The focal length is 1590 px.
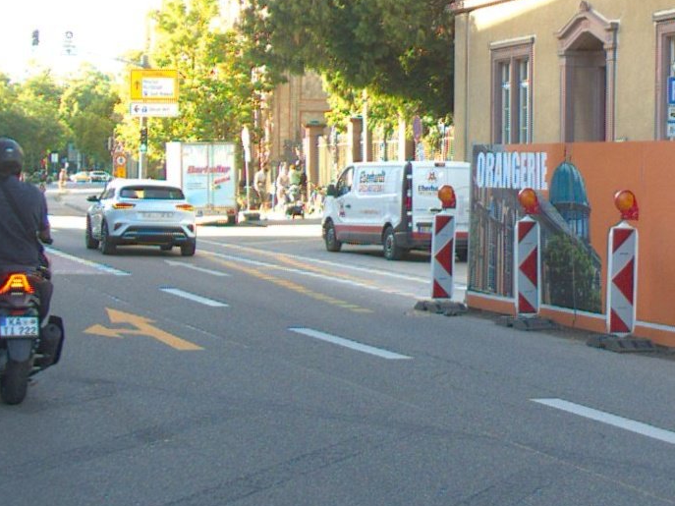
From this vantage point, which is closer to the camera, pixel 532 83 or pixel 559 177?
pixel 559 177

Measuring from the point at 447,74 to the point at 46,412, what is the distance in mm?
34635

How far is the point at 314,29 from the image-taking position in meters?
42.3

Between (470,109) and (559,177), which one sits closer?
(559,177)

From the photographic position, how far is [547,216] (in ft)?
58.9

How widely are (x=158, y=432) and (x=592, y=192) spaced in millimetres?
8371

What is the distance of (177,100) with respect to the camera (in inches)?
2312

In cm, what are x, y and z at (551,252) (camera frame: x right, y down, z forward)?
(243, 0, 1794)

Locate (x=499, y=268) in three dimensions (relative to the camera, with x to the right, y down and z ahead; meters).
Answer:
(1.93, 0.18, 18.90)

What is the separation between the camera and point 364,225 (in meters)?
33.8

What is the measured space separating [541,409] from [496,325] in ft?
22.7

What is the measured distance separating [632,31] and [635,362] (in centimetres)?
1900

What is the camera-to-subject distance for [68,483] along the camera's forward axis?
26.2ft

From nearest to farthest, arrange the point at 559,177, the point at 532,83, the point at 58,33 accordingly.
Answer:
the point at 559,177 → the point at 532,83 → the point at 58,33

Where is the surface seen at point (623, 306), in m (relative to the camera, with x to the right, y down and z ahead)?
(2.85, 0.52, 15.76)

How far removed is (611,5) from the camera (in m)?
32.9

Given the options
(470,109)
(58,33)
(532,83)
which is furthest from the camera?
(58,33)

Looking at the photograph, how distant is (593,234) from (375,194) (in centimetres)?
1718

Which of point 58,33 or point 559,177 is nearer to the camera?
point 559,177

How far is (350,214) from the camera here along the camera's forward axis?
34601 millimetres

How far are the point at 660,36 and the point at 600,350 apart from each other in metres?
16.7

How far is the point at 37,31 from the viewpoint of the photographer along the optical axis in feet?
192

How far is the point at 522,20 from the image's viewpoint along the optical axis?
37.5 meters
